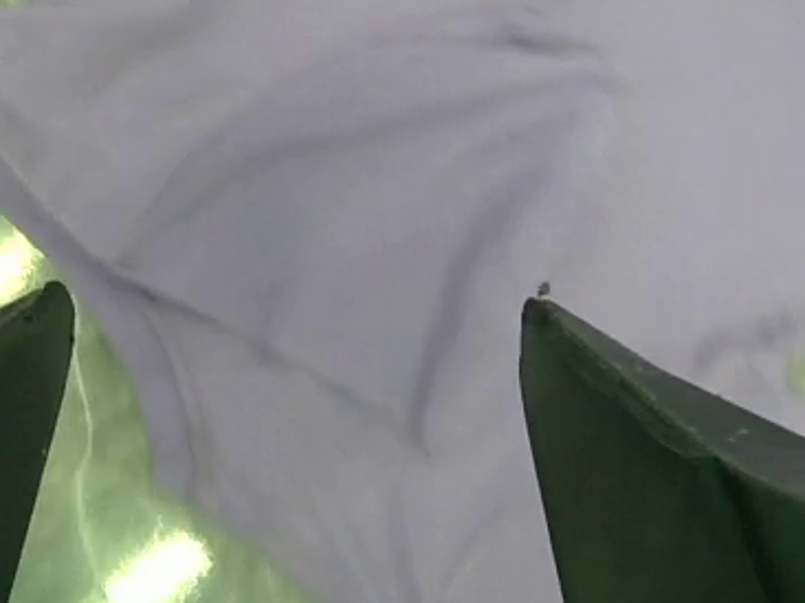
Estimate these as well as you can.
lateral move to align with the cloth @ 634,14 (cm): 15.0 right
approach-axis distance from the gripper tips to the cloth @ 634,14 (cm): 25.5
